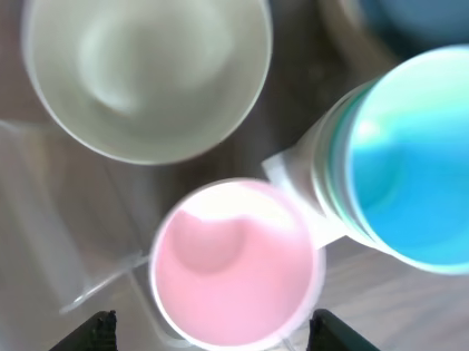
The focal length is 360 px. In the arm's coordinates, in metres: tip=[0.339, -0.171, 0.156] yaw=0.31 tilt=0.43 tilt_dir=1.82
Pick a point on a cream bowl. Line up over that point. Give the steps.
Cream bowl: pixel (146, 68)
Where the gripper would land: (195, 243)
Offset right in the picture ≈ -0.031 m
Offset up in the picture ≈ 0.112 m
Picture right, in the arm's axes = (cos(yaw), sin(yaw)) = (cos(0.31), sin(0.31)) = (0.952, 0.305)
Picture up, in the arm's axes = (-sin(yaw), cos(yaw)) = (-0.305, 0.952)
Move = offset right × picture right + offset up × picture up = -0.031 × (0.952, 0.305) + 0.112 × (-0.305, 0.952) = (-0.064, 0.097) m
Goal = tip + move = (0.339, -0.171) + (-0.064, 0.097) = (0.275, -0.074) m
Distance to move = √((-0.064)² + 0.097²) = 0.116 m
Lined up to begin with (within 0.02 m)? 0.116 ≥ 0.02, so no
